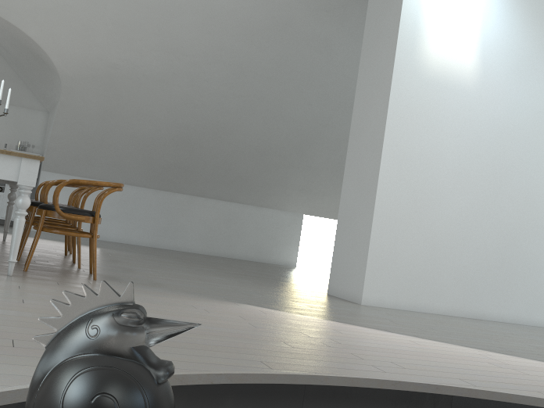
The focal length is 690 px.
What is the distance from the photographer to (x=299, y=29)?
858cm

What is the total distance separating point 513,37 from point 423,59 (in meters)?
1.12

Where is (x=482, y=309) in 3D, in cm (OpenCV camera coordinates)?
(208, 103, 704)

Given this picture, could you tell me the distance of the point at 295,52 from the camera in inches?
350

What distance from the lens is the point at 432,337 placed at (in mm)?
4862

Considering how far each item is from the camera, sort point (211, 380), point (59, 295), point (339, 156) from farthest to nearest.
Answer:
point (339, 156) > point (59, 295) > point (211, 380)

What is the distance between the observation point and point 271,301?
5.54 meters

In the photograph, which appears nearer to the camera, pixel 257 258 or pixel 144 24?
pixel 144 24

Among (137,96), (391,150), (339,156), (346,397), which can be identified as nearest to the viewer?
(346,397)

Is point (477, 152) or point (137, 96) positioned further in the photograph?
point (137, 96)

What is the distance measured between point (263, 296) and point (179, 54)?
409cm

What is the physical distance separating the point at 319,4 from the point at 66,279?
197 inches

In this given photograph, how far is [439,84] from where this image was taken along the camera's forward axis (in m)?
6.81

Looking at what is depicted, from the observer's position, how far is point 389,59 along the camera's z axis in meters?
6.71

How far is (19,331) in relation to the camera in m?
2.76

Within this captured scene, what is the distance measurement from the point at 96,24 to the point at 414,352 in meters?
5.93

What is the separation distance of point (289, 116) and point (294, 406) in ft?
24.0

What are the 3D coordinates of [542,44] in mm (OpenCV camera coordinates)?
(2819, -1660, 7275)

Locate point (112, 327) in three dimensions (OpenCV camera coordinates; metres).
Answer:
(-0.35, 0.27, 1.52)

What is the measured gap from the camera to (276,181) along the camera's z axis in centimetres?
1107

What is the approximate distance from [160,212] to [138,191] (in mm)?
495

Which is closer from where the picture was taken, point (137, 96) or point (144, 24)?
point (144, 24)

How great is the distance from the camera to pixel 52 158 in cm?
1006
